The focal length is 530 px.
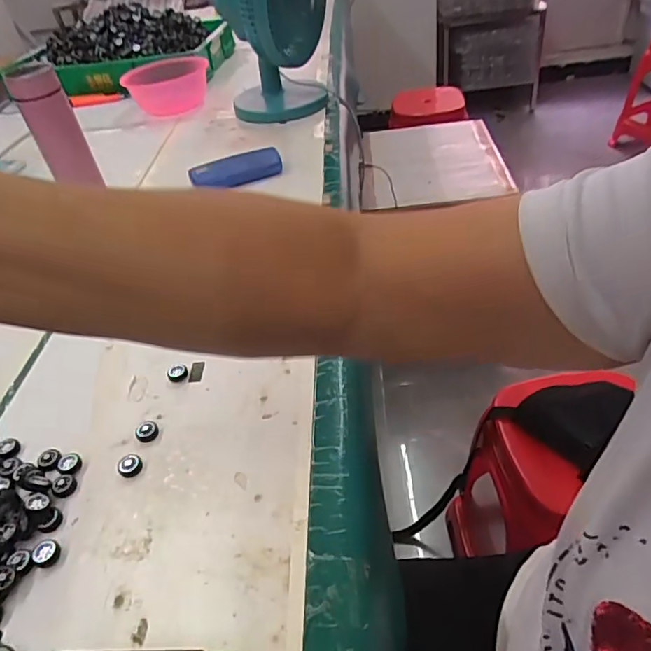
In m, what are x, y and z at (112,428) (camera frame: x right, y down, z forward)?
(-0.202, 0.098, 0.501)

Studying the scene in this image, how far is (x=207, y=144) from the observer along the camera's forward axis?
1.005 m

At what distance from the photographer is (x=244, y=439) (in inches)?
18.82

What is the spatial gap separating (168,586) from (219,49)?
1389 millimetres

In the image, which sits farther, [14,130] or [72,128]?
[14,130]

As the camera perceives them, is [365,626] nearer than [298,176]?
Yes

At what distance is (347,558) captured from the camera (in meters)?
0.385

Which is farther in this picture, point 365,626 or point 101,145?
point 101,145

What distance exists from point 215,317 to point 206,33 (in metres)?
1.321

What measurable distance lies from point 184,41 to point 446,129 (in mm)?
819

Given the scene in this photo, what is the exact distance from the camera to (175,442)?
0.480 metres

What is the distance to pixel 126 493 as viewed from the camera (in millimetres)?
443

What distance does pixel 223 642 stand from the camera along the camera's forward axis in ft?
1.163

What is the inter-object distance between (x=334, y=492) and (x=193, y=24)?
4.419ft

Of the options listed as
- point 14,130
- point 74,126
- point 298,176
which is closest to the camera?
point 74,126

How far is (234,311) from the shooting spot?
25.4 centimetres

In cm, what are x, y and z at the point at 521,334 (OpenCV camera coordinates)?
(9.6, 0.4, 25.9)

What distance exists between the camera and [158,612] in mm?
371

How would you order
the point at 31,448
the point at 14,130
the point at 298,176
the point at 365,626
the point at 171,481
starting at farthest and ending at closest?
the point at 14,130, the point at 298,176, the point at 31,448, the point at 171,481, the point at 365,626

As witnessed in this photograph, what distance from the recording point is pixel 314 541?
1.302 ft

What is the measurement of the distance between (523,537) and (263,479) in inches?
24.31

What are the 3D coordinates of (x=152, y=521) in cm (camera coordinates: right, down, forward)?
(-13.8, 15.7, 42.4)

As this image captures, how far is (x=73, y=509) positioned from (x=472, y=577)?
0.421m
